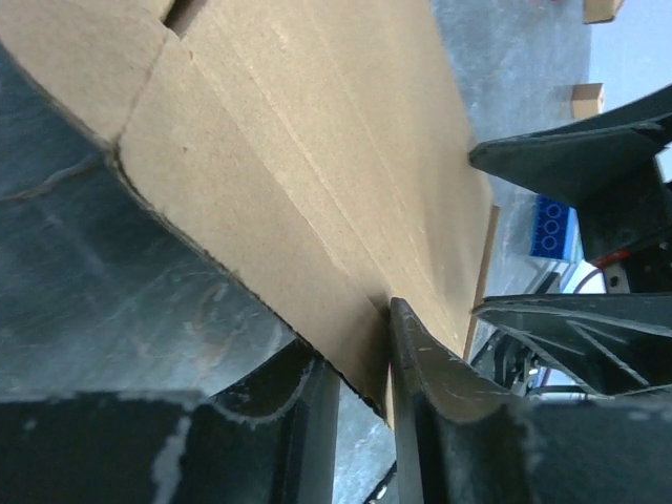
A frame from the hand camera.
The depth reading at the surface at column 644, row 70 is 56.3 cm.
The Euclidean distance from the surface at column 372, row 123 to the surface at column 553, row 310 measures 10.0 cm.
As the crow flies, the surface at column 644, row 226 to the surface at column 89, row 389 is 23.8 cm.
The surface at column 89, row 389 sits 12.7 cm from the camera.
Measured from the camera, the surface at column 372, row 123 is 15.5 cm away.
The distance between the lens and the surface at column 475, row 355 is 35.7 cm.
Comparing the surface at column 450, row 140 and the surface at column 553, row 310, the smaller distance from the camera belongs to the surface at column 553, row 310.
